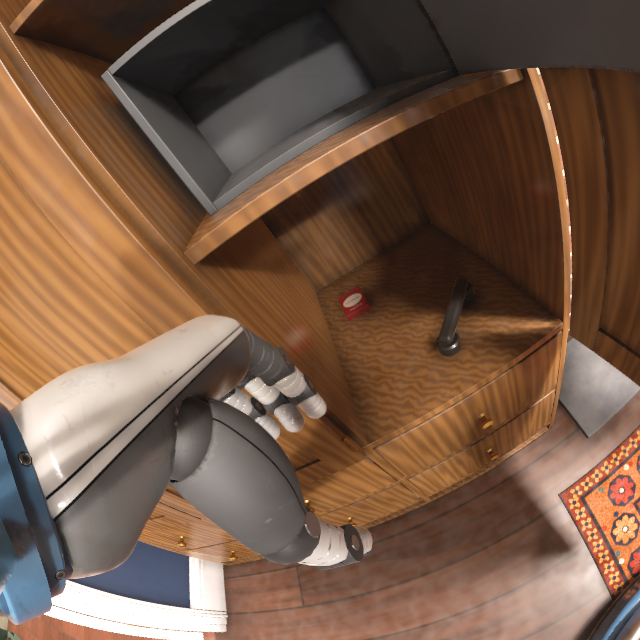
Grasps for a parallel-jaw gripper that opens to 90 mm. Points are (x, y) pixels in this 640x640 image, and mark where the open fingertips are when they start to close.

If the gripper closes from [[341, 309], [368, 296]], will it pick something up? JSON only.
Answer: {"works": true}

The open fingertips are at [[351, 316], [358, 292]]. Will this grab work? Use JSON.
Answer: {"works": false, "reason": "too_narrow"}

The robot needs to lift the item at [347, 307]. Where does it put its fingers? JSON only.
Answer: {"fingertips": [[341, 312], [369, 295]]}

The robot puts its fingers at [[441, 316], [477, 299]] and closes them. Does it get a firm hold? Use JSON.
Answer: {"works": true}

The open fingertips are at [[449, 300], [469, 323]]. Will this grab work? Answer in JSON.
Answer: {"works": true}

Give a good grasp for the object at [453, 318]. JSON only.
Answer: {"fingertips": [[438, 323], [475, 307]]}

